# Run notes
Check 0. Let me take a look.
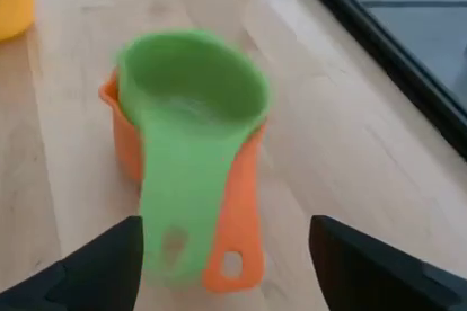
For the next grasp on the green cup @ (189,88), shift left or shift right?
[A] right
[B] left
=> B
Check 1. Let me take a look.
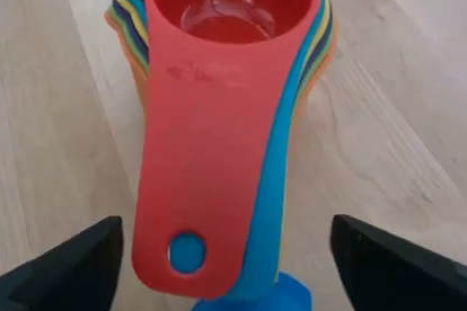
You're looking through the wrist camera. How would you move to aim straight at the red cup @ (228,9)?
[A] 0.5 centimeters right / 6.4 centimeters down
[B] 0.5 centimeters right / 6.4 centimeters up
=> B
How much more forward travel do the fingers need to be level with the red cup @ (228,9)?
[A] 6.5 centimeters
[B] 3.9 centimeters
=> A
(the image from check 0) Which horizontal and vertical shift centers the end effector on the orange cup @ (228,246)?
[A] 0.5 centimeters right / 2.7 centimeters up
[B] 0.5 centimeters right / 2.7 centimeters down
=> B
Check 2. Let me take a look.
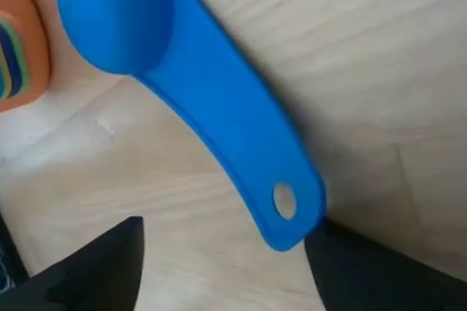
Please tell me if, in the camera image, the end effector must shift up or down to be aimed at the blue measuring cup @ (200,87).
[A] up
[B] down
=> A
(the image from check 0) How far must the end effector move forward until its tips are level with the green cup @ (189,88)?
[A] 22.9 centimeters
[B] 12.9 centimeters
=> B
